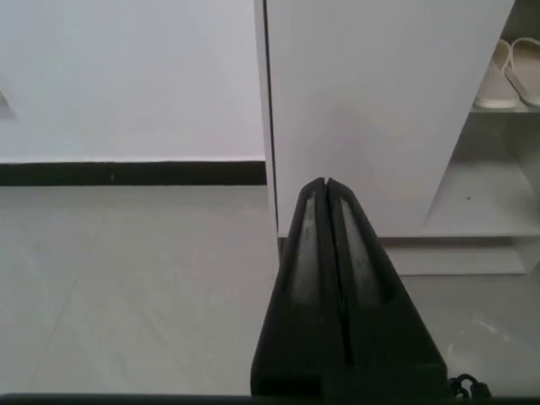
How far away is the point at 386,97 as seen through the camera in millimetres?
336

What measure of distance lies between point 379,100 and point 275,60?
10.5 centimetres

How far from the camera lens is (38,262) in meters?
0.625

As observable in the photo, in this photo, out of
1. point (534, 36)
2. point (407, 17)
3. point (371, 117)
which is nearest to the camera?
point (407, 17)

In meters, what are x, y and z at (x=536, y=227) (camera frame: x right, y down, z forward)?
(0.376, 0.036, 0.488)

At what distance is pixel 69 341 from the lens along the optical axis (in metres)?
0.542

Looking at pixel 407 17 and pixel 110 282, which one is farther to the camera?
pixel 110 282

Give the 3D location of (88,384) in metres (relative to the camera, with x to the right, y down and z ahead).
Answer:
(-0.243, 0.244, 0.503)

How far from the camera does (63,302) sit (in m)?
0.580

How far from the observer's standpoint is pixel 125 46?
53.7 centimetres

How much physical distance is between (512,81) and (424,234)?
0.218 metres

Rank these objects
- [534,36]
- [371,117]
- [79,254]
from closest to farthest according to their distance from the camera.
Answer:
[371,117] → [534,36] → [79,254]

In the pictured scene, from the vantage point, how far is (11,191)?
2.380ft

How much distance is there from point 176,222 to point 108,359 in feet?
0.780

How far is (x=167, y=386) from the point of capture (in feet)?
1.624

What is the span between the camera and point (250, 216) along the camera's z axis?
65.8cm

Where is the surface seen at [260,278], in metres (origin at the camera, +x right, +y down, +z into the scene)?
(-0.014, 0.121, 0.586)

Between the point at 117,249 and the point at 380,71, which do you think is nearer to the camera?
the point at 380,71

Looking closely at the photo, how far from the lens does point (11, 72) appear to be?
57.3 centimetres

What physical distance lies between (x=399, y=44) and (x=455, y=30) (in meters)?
0.045

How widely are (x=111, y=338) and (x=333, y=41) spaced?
494 mm

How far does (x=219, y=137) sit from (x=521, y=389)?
586mm

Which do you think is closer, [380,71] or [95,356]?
[380,71]
